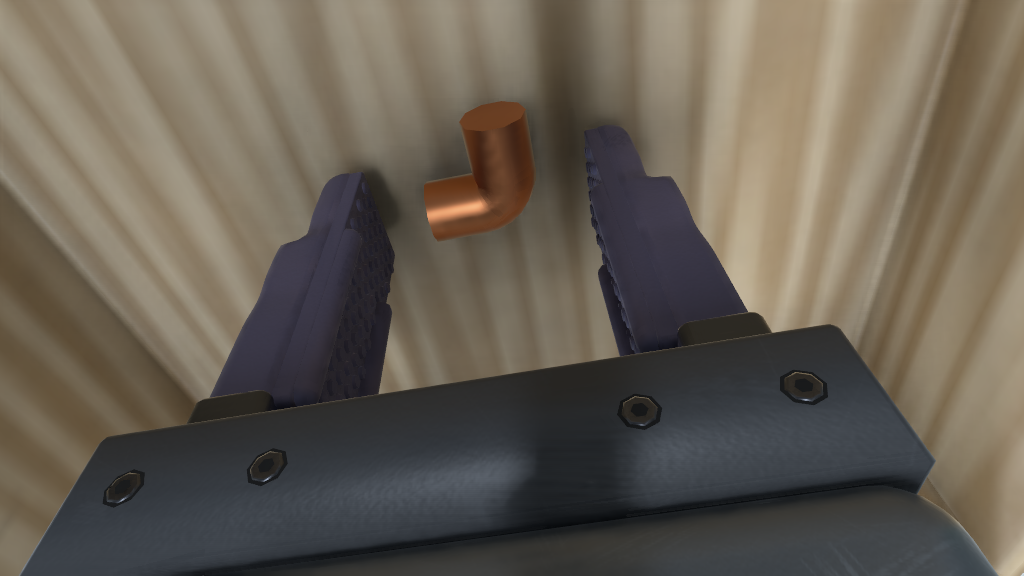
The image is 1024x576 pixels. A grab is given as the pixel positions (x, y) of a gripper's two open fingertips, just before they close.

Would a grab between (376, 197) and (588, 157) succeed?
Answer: Yes

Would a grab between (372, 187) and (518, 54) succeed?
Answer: No

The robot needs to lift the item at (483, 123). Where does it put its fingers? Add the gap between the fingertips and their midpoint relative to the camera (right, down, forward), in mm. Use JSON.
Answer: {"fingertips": [[382, 166], [573, 164]], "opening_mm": 52, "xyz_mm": [-9, -34, 153]}

